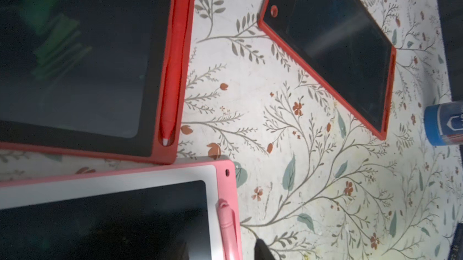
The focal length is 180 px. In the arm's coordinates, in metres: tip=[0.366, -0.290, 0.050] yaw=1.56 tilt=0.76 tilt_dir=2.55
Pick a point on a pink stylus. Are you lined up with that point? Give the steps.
Pink stylus: pixel (230, 250)
Spot straight below the gripper: (199, 232)
Error right in the picture ≈ 0.021 m
Error up in the picture ≈ -0.013 m
Picture right, in the arm's axes = (cos(yaw), sin(yaw)) = (cos(1.56), sin(1.56)) = (0.011, 1.000)
Picture up, in the arm's axes = (-sin(yaw), cos(yaw)) = (-1.000, 0.011)
Move = error right × picture right + error up × picture up = 0.021 × (0.011, 1.000) + (-0.013) × (-1.000, 0.011) = (0.013, 0.021) m
Goal = tip + move = (0.366, -0.290) + (0.013, 0.021) = (0.379, -0.269) m
Distance to move = √(0.013² + 0.021²) = 0.025 m
Lined up (within 0.02 m)? 0.025 ≥ 0.02, so no
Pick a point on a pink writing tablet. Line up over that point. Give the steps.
Pink writing tablet: pixel (71, 187)
Spot straight below the gripper: (199, 232)
Error right in the picture ≈ -0.069 m
Error up in the picture ≈ 0.030 m
Picture right, in the arm's axes = (cos(yaw), sin(yaw)) = (cos(1.56), sin(1.56)) = (0.011, 1.000)
Picture up, in the arm's axes = (-sin(yaw), cos(yaw)) = (-1.000, 0.011)
Move = error right × picture right + error up × picture up = -0.069 × (0.011, 1.000) + 0.030 × (-1.000, 0.011) = (-0.031, -0.069) m
Goal = tip + move = (0.366, -0.290) + (-0.031, -0.069) = (0.335, -0.359) m
Distance to move = √((-0.031)² + (-0.069)²) = 0.076 m
Lined up before the move (within 0.02 m)? 0.076 ≥ 0.02, so no
